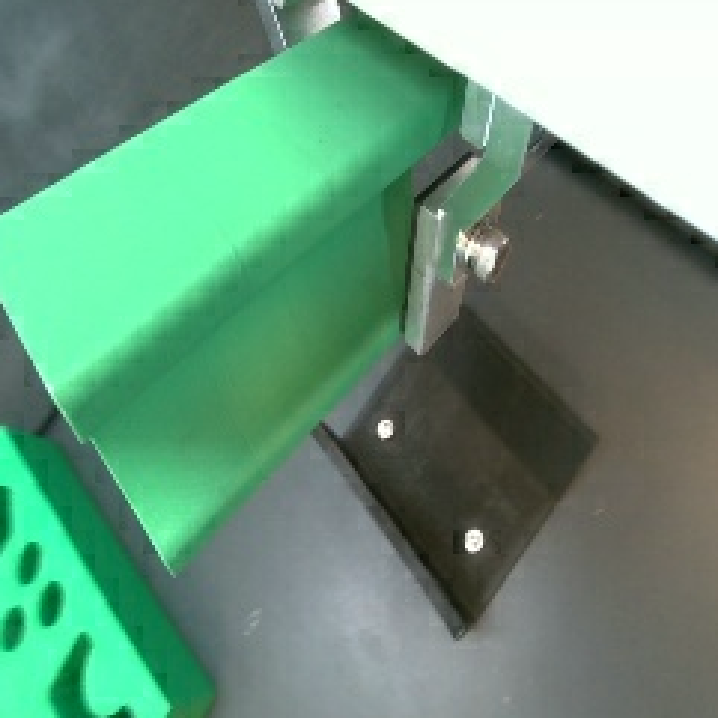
Which of the surface at (522, 132) and the surface at (662, 582) is at the front, depth-wise?
Answer: surface at (522, 132)
Tell me if the surface at (647, 487) is farther away than the surface at (597, 215).
Answer: no
What distance is the surface at (70, 28) from the camera at (cm)?
Answer: 36
Depth estimate for the surface at (507, 34), please. In cm, please.
Answer: 7
From the surface at (522, 132), how far is the surface at (507, 34) (cm)?
Answer: 4
What is the depth value of the surface at (597, 111) (cm)?
Answer: 7
